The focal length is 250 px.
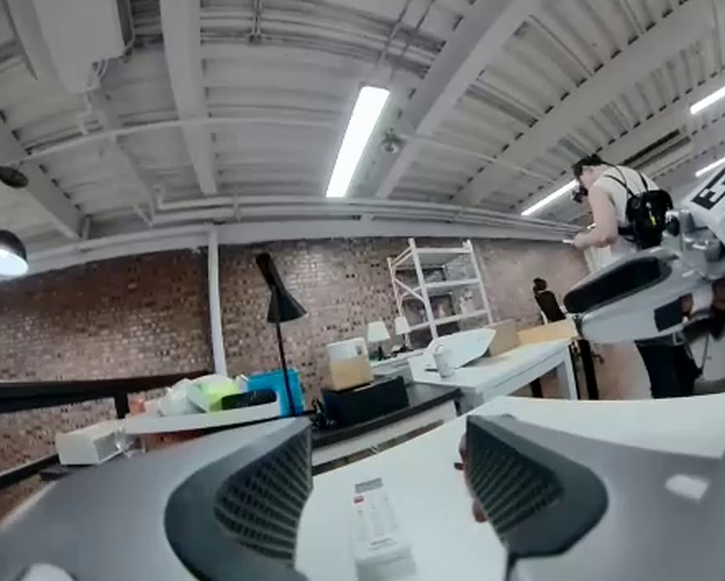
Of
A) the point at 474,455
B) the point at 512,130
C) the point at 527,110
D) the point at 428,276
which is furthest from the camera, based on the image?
the point at 428,276

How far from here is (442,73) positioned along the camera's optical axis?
156.1cm

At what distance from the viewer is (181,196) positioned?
2.59 meters

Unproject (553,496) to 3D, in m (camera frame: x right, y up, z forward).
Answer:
(0.055, -0.062, 0.047)

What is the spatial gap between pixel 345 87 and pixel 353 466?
8.104ft

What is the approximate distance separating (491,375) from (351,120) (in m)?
1.73

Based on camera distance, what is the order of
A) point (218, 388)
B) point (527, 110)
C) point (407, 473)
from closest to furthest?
point (407, 473) < point (218, 388) < point (527, 110)

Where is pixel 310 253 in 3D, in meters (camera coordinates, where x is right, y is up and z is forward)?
(-0.649, 0.462, 3.100)

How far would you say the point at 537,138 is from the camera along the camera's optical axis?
7.629ft

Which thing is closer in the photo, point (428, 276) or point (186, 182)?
point (186, 182)

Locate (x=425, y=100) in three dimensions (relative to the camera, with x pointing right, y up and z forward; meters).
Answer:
(0.504, 1.646, 1.813)

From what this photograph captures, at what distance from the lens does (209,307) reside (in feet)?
8.42

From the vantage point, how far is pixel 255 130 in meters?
2.06

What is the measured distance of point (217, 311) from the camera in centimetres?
246.5

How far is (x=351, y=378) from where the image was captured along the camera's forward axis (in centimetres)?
66.4

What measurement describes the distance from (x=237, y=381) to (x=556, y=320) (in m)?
3.37

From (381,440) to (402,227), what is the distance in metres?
3.37

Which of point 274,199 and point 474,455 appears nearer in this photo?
point 474,455

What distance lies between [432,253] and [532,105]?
2.08 metres

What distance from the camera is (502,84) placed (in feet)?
5.81

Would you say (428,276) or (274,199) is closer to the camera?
(274,199)

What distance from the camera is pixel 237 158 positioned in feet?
7.69

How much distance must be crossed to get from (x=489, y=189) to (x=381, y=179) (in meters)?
1.72
